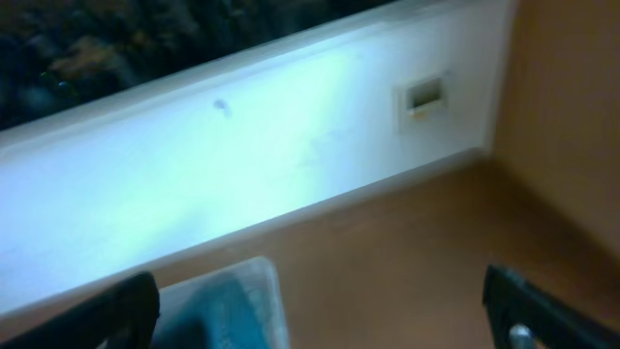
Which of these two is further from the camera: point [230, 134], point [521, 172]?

Between point [521, 172] and point [230, 134], the one that lies farther from the camera is point [521, 172].

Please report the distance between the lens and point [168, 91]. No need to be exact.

In this image, the depth of point [168, 91] is roughly 0.55 meters.

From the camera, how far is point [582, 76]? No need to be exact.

The distance between the lens and point [582, 76] is 0.53 meters.

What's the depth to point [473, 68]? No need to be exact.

The z-distance from the camera to point [473, 68] is 0.68 meters.

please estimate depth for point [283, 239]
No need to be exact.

Point [283, 239] sits 0.75 meters from the camera.

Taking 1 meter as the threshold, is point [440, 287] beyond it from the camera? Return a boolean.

False

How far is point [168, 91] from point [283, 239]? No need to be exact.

Taking depth into account, point [168, 91] and point [283, 239] are 0.41 meters apart.

